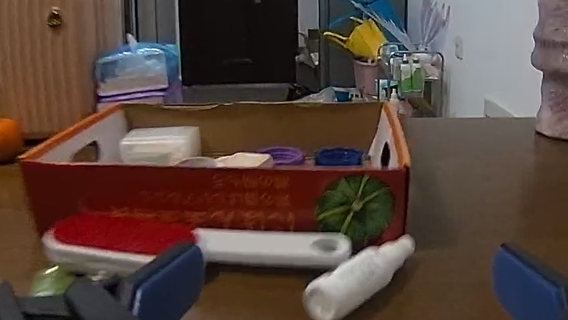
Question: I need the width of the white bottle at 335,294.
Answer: 2.7 centimetres

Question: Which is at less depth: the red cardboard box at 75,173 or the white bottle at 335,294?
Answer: The white bottle

